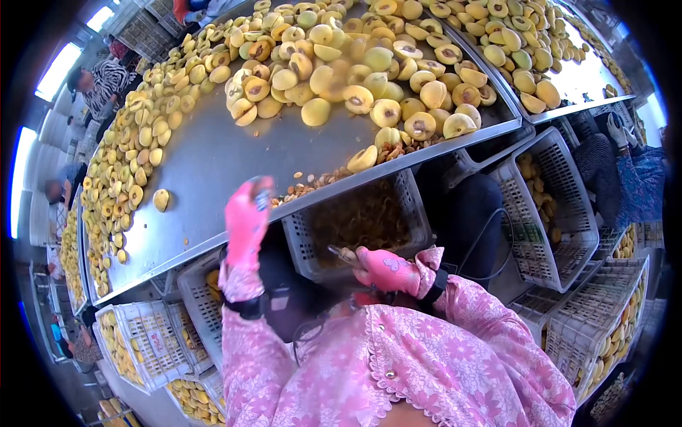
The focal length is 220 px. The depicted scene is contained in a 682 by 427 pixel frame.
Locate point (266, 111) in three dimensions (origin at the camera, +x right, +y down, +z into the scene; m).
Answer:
(-0.197, -0.258, 0.473)

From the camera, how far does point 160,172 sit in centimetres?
56.8

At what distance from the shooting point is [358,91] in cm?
40.0

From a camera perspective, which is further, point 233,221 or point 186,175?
point 186,175

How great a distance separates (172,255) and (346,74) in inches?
27.81

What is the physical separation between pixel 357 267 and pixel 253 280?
0.188 meters

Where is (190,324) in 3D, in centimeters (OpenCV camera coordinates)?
(-70.7, 49.5, 71.4)

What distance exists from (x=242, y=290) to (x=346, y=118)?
1.321 ft

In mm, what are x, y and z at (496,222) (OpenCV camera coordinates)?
(285, 14, 343)

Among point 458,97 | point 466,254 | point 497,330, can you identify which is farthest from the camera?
point 458,97

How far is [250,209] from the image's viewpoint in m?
0.282

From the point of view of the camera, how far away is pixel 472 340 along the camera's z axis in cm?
21.8

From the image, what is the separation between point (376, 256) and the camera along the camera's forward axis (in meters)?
0.361

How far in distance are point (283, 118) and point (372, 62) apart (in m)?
0.256

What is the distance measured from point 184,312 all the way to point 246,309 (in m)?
0.833

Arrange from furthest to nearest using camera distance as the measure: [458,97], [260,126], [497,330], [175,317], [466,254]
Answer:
[175,317] > [260,126] > [458,97] > [466,254] > [497,330]

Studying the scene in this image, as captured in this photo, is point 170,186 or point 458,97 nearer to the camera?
point 458,97

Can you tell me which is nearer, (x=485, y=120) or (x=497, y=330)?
(x=497, y=330)

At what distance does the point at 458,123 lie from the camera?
33.9cm

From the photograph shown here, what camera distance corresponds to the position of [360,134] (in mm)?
448

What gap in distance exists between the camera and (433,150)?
364 millimetres

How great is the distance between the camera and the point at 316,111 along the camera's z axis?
444mm

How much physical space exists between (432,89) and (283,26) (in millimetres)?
492
